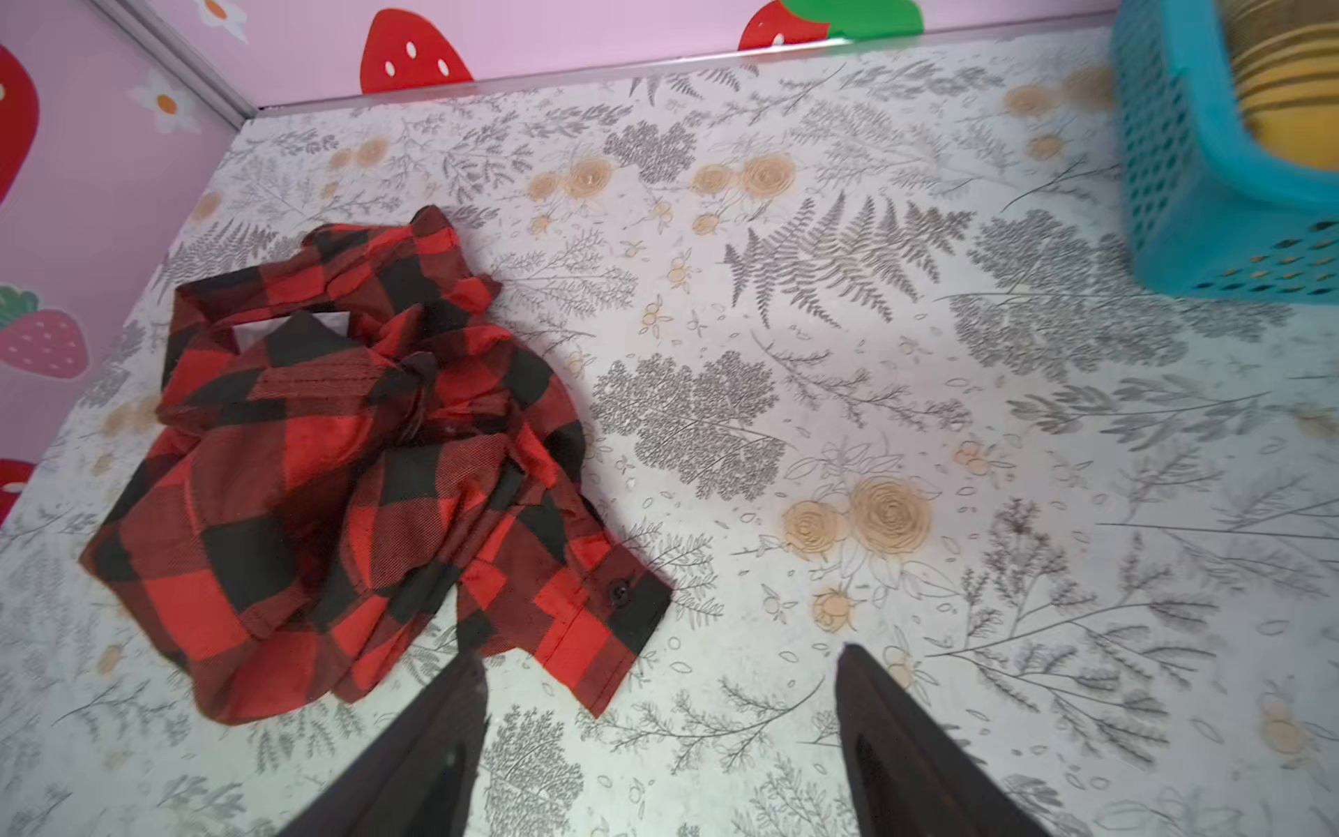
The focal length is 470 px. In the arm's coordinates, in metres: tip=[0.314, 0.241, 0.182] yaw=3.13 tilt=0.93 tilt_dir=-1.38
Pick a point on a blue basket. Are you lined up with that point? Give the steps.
Blue basket: at (1188, 219)
Going straight down, the gripper lands at: (740, 655)
Gap right in the image ~ 0.221 m
Gap up in the image ~ 0.168 m
Image right, in the arm's axes = (cos(yaw), sin(yaw)) = (cos(3.13), sin(3.13)) = (-1.000, 0.012)
Image up, in the arm's axes = (-sin(yaw), cos(yaw)) = (-0.012, -1.000)
Move = gap right * image right + gap up * image up = 0.221 * (-1.000, 0.012) + 0.168 * (-0.012, -1.000) = (-0.223, -0.165) m
Goal = tip + move = (0.314, 0.241) + (-0.223, -0.165) = (0.091, 0.076) m
Length of the move = sqrt((-0.223)**2 + (-0.165)**2) = 0.277 m
Lined up (within 0.02 m)? 0.277 >= 0.02, so no
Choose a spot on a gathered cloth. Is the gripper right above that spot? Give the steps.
Gathered cloth: at (360, 469)
Going straight down, the gripper lands at: (740, 655)
Gap right in the image ~ -0.199 m
Gap up in the image ~ 0.090 m
Image right, in the arm's axes = (cos(yaw), sin(yaw)) = (cos(3.13), sin(3.13)) = (-1.000, 0.012)
Image up, in the arm's axes = (-sin(yaw), cos(yaw)) = (-0.012, -1.000)
Move = gap right * image right + gap up * image up = -0.199 * (-1.000, 0.012) + 0.090 * (-0.012, -1.000) = (0.198, -0.092) m
Goal = tip + move = (0.314, 0.241) + (0.198, -0.092) = (0.512, 0.149) m
Length of the move = sqrt(0.198**2 + (-0.092)**2) = 0.218 m
Lined up (within 0.02 m)? 0.218 >= 0.02, so no
